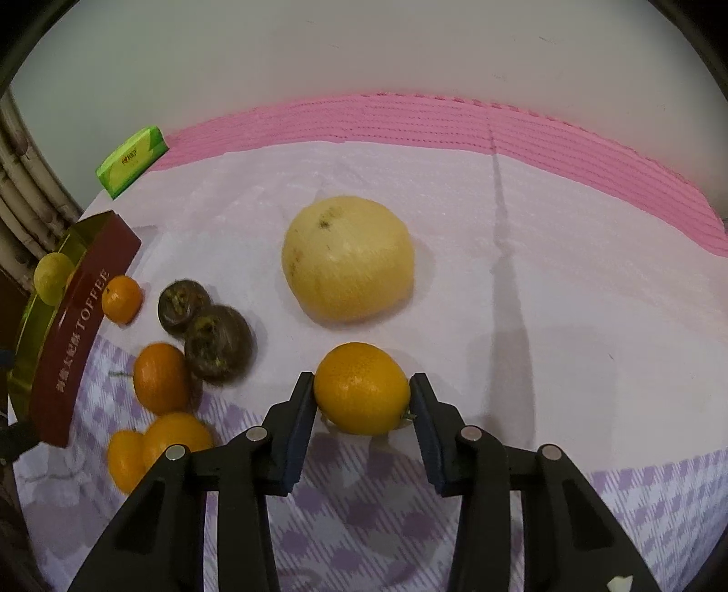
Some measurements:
Measured from the camera, the big pale yellow fruit at column 347, row 257 is 117 mm away.
In reality, the big pale yellow fruit at column 347, row 257 is 63 mm wide.
